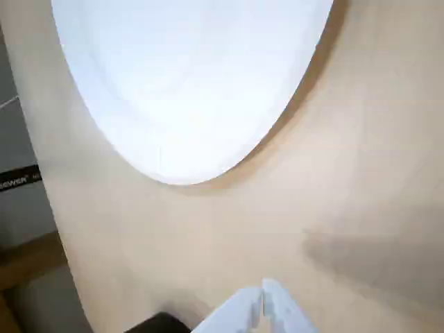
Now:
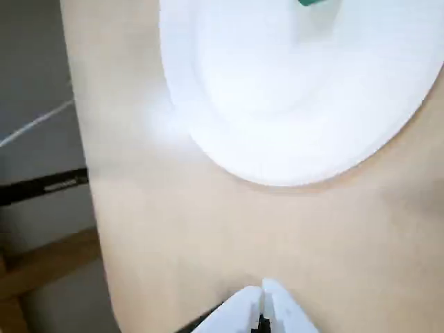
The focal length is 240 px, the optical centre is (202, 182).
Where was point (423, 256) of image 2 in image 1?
[342, 274]
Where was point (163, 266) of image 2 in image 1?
[108, 270]
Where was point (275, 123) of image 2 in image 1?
[168, 104]
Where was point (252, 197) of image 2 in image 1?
[164, 196]
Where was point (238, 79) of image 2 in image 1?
[126, 51]
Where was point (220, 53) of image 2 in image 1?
[106, 20]
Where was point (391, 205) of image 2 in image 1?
[296, 205]
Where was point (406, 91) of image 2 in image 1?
[289, 45]
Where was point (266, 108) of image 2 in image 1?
[157, 86]
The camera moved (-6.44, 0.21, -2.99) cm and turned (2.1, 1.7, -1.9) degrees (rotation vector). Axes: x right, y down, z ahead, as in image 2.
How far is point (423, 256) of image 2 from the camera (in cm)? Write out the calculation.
Same point in image 1: (342, 274)
Lens distortion: small
With the camera's turn undone = (342, 274) rotated by (-2.1, -1.7, 1.9) degrees = (331, 287)
Disparity in x = 331 − 423 = -92 px
Pixels from centre = 331 − 202 = 129 px
Depth = (focal length × move right − pixels from centre × move ahead) / disparity = (240 × (-6.44) − 129 × (-2.99)) / (-92) = (-1545.6 − (-385.71)) / (-92) = -1159.89 / (-92) = 12.6 cm
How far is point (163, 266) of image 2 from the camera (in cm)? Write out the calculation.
Same point in image 1: (108, 270)
Lens distortion: small
With the camera's turn undone = (108, 270) rotated by (-2.1, -1.7, 1.9) degrees = (95, 278)
Disparity in x = 95 − 163 = -68 px
Pixels from centre = 95 − 202 = -107 px
Depth = (focal length × move right − pixels from centre × move ahead) / disparity = (240 × (-6.44) − (-107) × (-2.99)) / (-68) = (-1545.6 − 319.93) / (-68) = -1865.53 / (-68) = 27.4 cm
